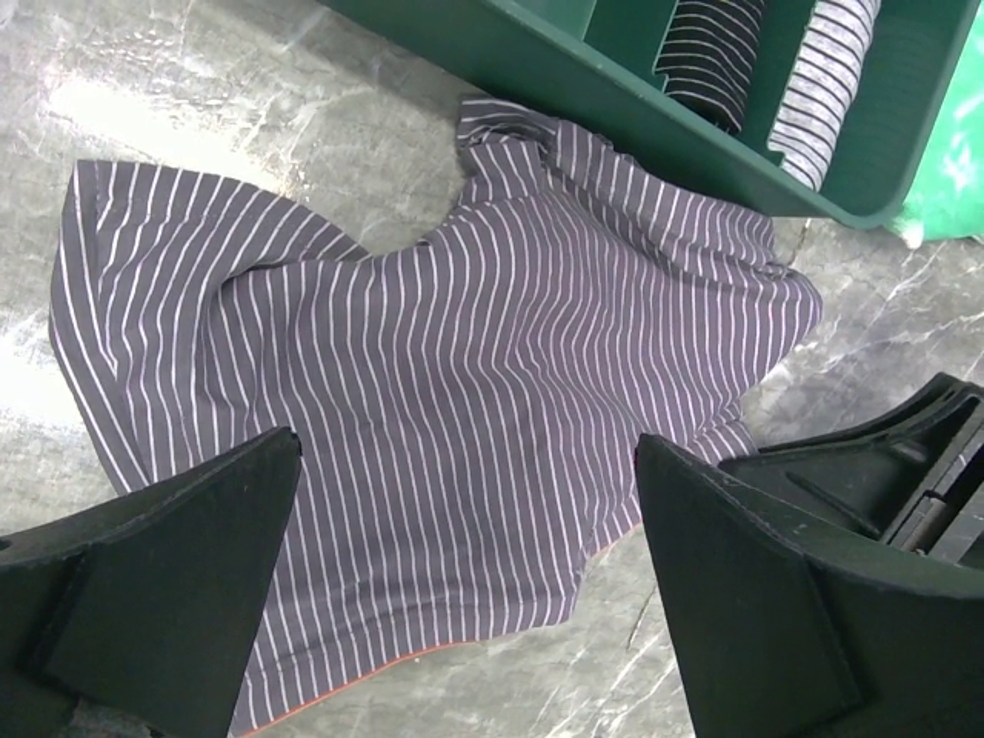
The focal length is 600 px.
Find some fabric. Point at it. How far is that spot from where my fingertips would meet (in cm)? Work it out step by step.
Where the fingertips would meet: pixel (465, 444), depth ≈ 14.9 cm
Fabric: pixel (469, 380), depth ≈ 27.5 cm
Forward = object depth − fingertip depth = 27.5 − 14.9 = 12.6 cm
Right of the fingertips ≈ -0.3 cm
Down from the fingertips ≈ -1.4 cm
Total distance = √(forward² + right² + down²) = √(12.6² + (-0.3)² + (-1.4)²) = 12.7 cm
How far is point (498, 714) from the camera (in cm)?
31.6
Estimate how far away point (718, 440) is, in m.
0.326
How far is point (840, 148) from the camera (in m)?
0.265
